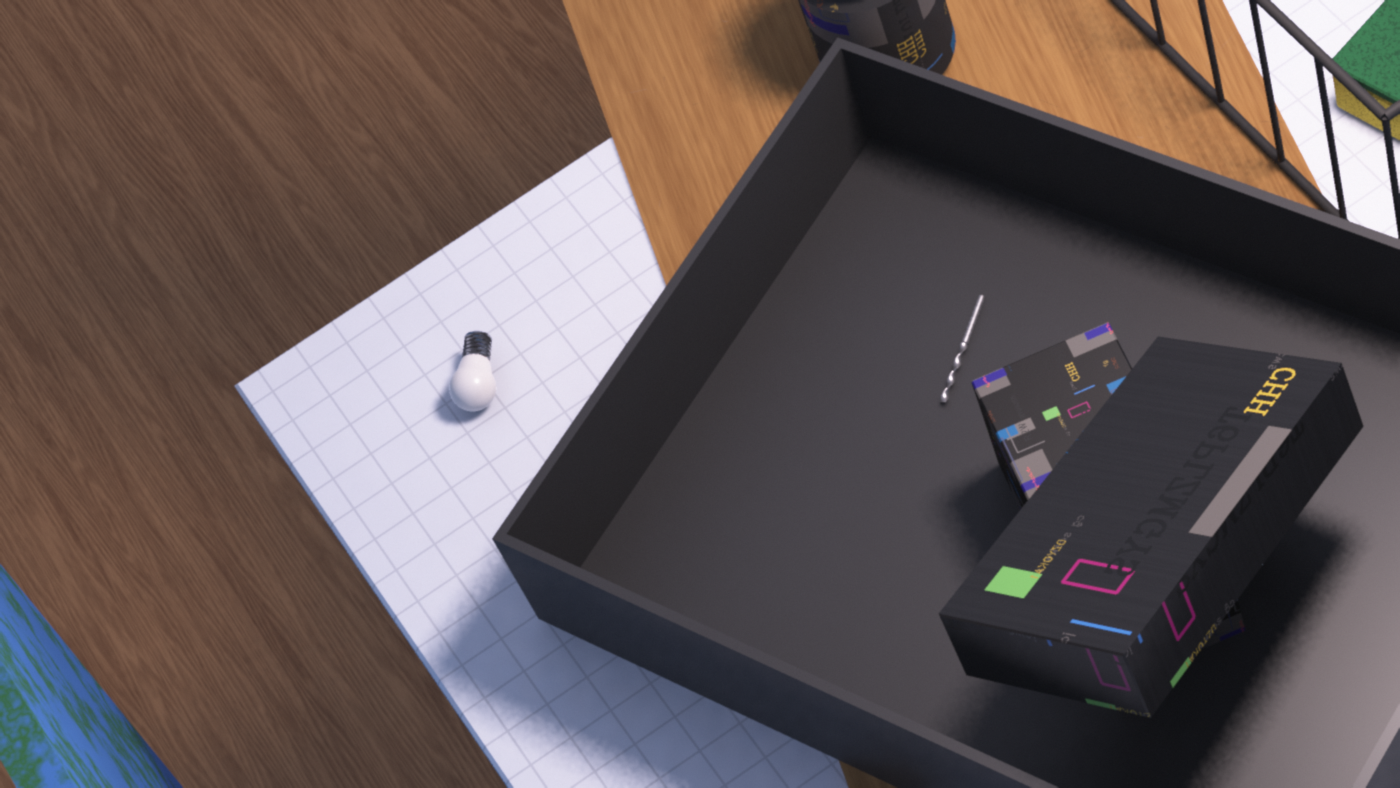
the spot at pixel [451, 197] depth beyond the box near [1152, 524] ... 121 cm
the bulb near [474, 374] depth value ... 171 cm
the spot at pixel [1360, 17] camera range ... 172 cm
